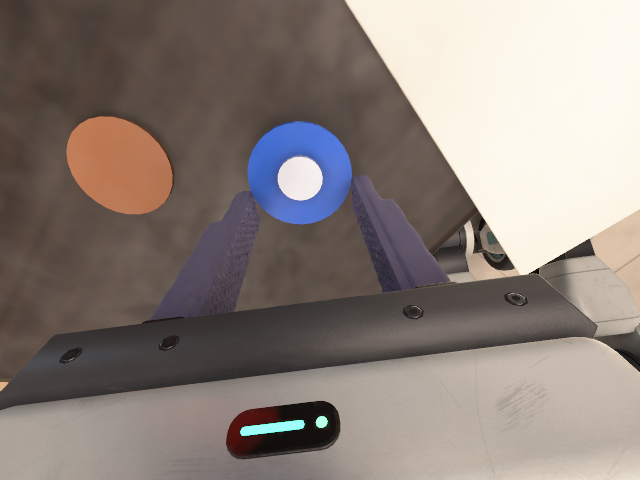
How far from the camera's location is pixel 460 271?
638 mm

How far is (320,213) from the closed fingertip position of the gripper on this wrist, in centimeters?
1.4

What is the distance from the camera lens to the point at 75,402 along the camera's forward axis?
6.2 centimetres

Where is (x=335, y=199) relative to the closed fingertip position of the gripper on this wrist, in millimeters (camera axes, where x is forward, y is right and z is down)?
(-2, 21, 0)

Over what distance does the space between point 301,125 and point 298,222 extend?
0.063 m

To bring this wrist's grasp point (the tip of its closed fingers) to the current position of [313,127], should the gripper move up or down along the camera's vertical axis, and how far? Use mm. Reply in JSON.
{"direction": "up", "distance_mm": 40}

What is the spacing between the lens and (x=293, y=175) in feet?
0.626

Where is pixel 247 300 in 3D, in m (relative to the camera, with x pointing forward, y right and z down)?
(0.285, -0.067, 0.056)

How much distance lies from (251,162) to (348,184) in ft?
0.205

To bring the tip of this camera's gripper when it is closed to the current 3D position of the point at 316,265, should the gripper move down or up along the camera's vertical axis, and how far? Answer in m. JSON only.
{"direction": "down", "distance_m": 0.049}

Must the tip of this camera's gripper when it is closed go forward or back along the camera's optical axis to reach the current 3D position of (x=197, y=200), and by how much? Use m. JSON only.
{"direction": "forward", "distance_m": 0.030}

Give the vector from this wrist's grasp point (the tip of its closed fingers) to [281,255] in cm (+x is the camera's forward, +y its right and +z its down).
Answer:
(5.7, -2.2, 4.0)

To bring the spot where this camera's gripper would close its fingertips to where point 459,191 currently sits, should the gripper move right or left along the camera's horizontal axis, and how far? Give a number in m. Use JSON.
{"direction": "right", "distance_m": 0.120}

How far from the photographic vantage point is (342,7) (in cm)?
18.2

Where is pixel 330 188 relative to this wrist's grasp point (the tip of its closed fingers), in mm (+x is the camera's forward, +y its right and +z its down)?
(-6, 17, -7)

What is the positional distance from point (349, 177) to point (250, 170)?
0.205 ft

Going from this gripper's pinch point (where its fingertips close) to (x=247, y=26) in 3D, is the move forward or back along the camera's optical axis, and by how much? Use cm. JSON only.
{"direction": "back", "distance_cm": 2.1}

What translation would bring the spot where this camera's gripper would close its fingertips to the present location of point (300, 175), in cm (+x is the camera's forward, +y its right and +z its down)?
(-1.5, -0.2, -1.4)

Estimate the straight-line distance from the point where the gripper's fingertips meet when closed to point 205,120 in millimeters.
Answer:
86

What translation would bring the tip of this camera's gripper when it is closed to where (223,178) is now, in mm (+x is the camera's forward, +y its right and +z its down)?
(22, -61, -19)
